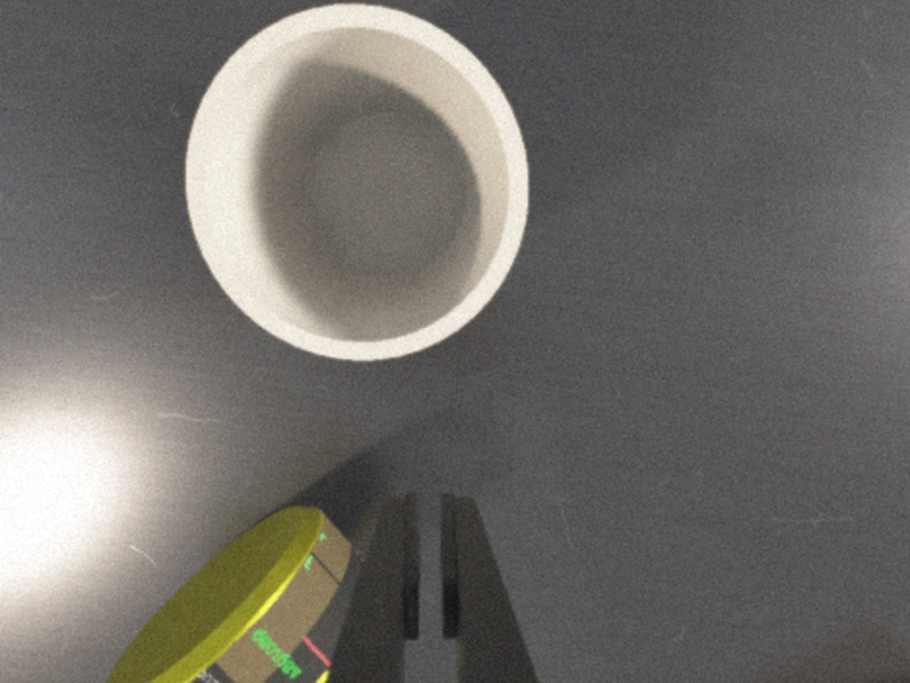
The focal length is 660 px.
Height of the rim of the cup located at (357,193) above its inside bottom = 3 inches
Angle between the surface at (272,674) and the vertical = 59 degrees
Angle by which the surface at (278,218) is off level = 84 degrees
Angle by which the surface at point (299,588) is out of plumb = 31 degrees
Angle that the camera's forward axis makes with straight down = 12 degrees
